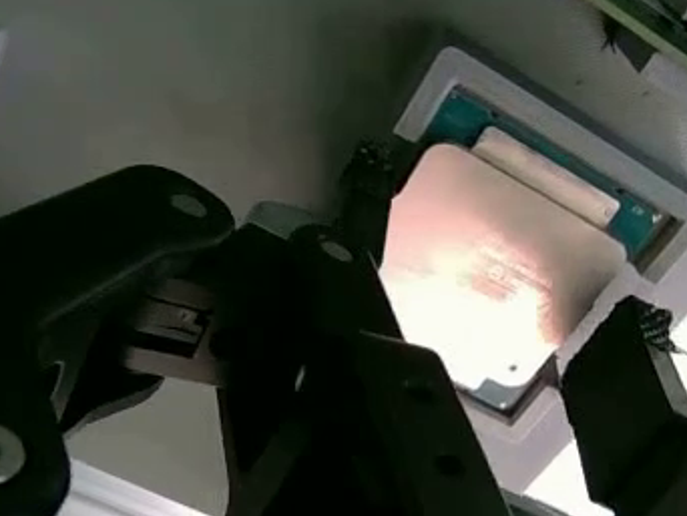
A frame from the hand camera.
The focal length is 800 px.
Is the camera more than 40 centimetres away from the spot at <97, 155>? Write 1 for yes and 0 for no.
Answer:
0
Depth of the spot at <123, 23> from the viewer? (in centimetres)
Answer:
Its depth is about 14.9 centimetres.
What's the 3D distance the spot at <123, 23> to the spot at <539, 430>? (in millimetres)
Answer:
Close to 120 millimetres.
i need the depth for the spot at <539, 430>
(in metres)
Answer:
Maybe 0.179 metres.
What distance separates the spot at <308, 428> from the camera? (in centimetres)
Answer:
Somewhere near 9.2 centimetres.
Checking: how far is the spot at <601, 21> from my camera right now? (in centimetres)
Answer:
It's roughly 13.7 centimetres from the lens.
